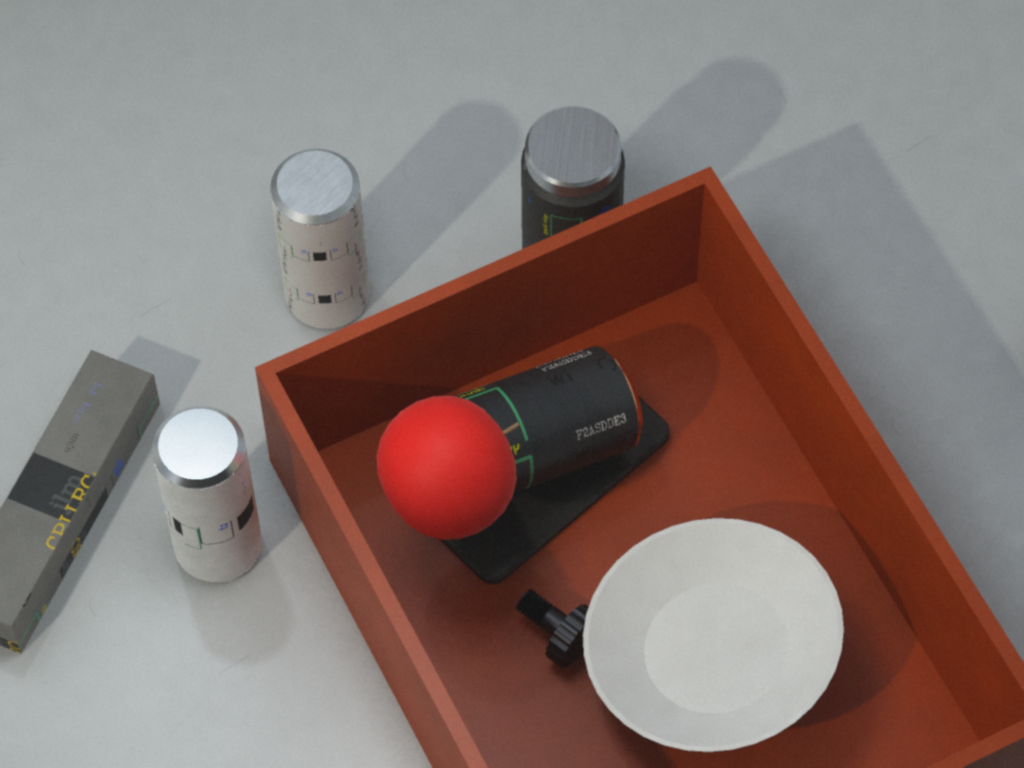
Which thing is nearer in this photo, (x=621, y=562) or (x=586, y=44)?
(x=621, y=562)

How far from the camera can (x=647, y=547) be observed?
6.420 feet

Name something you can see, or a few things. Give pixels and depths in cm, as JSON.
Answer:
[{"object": "box", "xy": [67, 486], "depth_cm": 198.2}, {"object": "can", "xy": [207, 493], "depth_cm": 188.6}]

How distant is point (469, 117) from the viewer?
7.055 ft

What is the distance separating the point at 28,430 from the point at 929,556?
1.842 feet

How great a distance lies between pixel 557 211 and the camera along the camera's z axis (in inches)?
78.36

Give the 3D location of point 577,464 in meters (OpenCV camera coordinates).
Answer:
(0.039, 0.048, 1.975)

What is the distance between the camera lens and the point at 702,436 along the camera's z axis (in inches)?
80.14

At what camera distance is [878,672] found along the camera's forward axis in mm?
1961

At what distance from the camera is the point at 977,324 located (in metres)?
2.074

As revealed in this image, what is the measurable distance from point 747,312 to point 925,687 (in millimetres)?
250

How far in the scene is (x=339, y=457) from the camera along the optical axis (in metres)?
2.031

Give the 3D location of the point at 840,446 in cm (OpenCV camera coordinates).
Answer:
(19.3, 3.7, 195.2)

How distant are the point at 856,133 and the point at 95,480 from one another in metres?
0.541

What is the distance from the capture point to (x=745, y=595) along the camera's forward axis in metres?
1.950

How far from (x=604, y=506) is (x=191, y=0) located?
46.0 cm

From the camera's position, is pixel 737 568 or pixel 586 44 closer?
pixel 737 568

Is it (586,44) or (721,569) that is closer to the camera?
(721,569)
